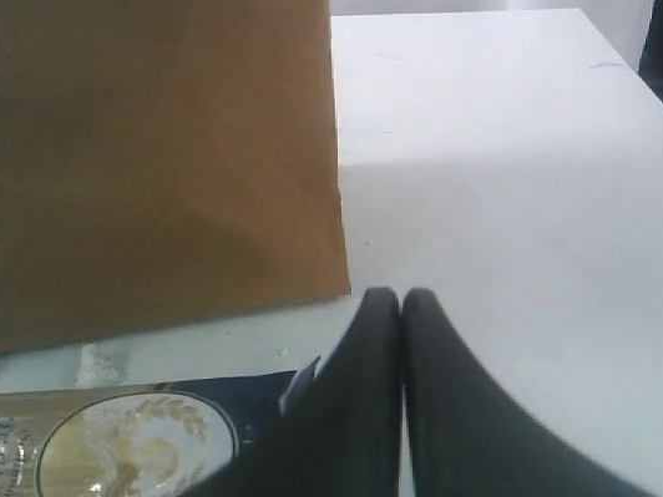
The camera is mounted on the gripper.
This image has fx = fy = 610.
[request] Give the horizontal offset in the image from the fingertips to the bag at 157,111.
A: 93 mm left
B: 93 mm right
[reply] A
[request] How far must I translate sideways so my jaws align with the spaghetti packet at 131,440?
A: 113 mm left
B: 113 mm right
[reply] A
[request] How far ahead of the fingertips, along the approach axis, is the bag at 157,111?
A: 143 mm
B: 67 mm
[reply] A
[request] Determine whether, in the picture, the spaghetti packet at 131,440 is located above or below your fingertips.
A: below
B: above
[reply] A
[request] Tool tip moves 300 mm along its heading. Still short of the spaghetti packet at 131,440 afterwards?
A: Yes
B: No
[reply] B
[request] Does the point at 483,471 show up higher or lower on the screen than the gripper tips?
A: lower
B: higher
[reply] A
